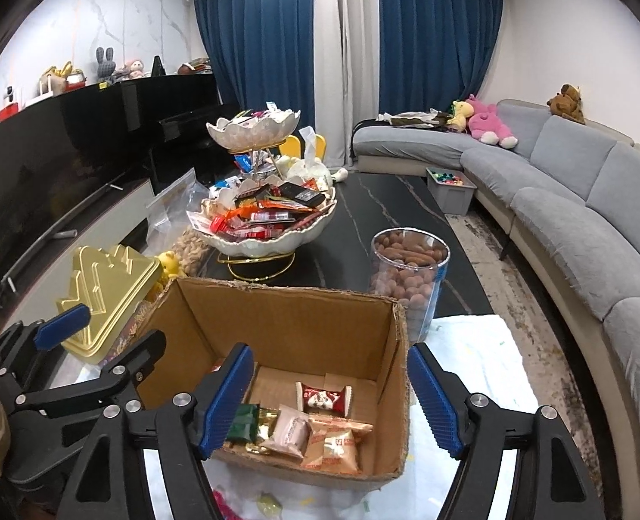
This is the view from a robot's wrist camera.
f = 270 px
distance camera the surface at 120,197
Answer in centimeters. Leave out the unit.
118.0
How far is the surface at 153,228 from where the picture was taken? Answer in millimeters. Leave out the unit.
441
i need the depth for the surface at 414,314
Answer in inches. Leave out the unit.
11.9
